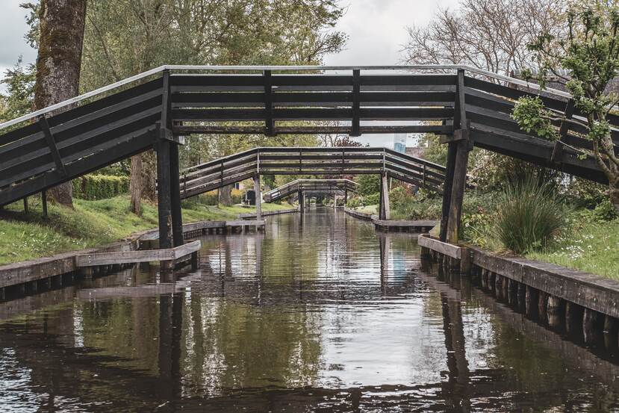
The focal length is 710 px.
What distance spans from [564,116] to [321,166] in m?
18.5

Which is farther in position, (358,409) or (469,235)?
(469,235)

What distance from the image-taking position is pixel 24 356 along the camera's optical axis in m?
7.25

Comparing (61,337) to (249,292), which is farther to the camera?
(249,292)

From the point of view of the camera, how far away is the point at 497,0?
38781 mm

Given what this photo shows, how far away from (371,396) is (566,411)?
1491 millimetres

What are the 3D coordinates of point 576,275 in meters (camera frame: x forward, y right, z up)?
(9.02, 3.39, -0.87)

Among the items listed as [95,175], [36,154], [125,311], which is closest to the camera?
[125,311]

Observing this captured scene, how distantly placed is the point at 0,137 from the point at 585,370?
11.7m

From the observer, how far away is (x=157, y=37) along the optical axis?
25844 mm

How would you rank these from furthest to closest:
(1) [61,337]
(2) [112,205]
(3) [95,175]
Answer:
(3) [95,175]
(2) [112,205]
(1) [61,337]

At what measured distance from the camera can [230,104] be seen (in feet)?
47.3

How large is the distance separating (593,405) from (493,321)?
3653 mm

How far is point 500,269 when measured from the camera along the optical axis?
38.4 ft

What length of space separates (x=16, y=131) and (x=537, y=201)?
32.5 ft

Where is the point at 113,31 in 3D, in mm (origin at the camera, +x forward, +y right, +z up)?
(26172, -7240, 6442)

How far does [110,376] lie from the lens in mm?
6402

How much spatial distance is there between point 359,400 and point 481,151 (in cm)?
1839

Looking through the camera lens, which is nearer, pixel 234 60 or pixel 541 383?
pixel 541 383

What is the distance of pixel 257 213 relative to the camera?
32375 mm

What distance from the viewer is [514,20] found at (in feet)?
127

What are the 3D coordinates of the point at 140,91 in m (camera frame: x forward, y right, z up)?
(14.27, -3.41, 2.31)

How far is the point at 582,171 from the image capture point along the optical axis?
14695mm
